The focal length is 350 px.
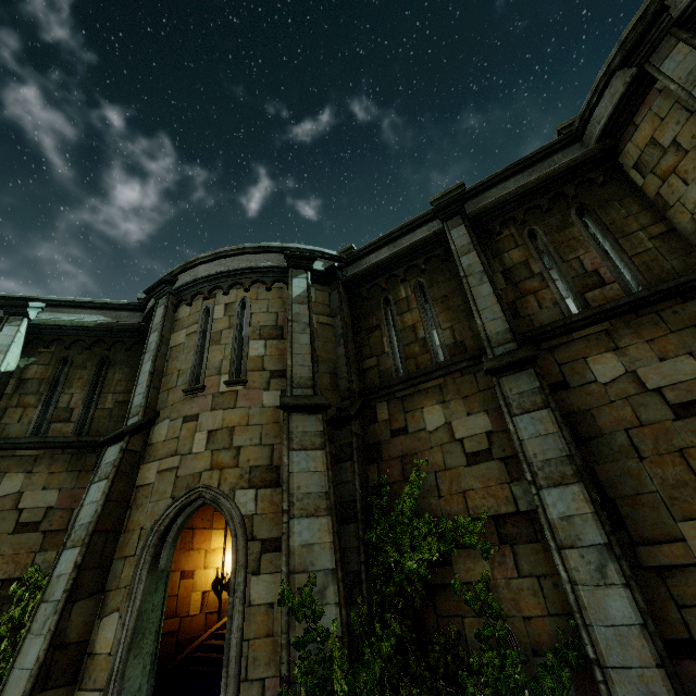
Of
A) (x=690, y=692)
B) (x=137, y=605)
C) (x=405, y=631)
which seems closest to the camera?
(x=690, y=692)

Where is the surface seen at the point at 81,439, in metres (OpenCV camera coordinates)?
(-6.81, 2.35, 8.88)

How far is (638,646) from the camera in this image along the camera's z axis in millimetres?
3865

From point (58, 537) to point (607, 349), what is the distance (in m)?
11.8

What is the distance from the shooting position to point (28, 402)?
30.4 ft

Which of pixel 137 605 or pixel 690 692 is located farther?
pixel 137 605

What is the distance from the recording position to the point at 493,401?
6.58m

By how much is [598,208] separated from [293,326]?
7.04 m

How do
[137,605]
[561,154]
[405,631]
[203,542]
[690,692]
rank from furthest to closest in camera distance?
[203,542] → [561,154] → [137,605] → [405,631] → [690,692]

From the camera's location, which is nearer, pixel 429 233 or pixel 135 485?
pixel 135 485

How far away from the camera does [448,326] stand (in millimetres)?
7918

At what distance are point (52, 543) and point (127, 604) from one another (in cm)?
343

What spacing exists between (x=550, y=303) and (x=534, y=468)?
3.38 m

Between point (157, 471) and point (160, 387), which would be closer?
point (157, 471)

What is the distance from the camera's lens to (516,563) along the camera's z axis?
17.1 feet

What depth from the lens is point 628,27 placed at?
21.2ft

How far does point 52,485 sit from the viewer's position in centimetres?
829

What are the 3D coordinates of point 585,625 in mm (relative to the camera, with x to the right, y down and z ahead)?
(2830, 3309, 4145)

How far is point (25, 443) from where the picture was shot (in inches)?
339

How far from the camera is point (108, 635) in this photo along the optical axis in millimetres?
5676

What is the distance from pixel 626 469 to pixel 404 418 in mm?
3738

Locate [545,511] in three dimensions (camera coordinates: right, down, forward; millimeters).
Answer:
(2769, 2296, 4883)

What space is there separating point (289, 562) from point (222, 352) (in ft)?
16.1
